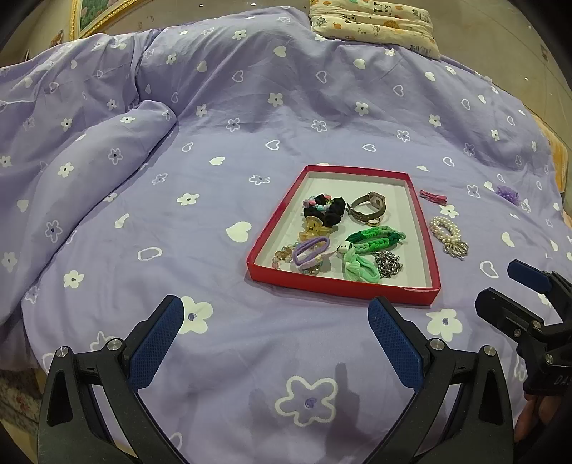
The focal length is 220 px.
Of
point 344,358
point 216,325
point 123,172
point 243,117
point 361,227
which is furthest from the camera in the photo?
point 243,117

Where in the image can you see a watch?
(368, 209)

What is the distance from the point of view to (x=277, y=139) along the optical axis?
1.712 feet

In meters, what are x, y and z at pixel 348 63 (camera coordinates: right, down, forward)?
(0.209, -0.492, 0.464)

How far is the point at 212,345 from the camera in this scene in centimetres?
16.6

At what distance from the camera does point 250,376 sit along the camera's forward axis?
14.1cm

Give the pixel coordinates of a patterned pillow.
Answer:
(374, 21)

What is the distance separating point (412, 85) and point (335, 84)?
0.253m

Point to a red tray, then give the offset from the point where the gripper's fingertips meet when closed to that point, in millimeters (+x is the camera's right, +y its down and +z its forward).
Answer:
(268,234), offset (-9, -36, 161)

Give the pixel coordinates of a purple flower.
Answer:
[507, 194]

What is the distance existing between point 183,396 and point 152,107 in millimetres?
772

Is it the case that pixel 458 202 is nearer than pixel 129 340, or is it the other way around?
pixel 129 340

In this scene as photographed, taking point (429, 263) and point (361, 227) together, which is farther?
point (361, 227)

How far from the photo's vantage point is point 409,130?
1.627ft

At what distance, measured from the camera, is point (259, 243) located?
0.886ft

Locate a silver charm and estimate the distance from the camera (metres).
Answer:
(448, 236), 0.251 metres

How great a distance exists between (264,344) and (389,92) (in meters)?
0.690

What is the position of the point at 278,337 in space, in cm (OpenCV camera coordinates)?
(0.2, 8.0, 15.9)

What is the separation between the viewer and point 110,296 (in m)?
0.221

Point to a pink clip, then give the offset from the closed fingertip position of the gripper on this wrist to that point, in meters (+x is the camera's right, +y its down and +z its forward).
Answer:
(433, 197), offset (0.297, -0.106, 0.205)

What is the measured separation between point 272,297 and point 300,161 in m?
0.346

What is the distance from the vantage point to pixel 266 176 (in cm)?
43.1

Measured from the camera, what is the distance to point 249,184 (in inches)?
16.19
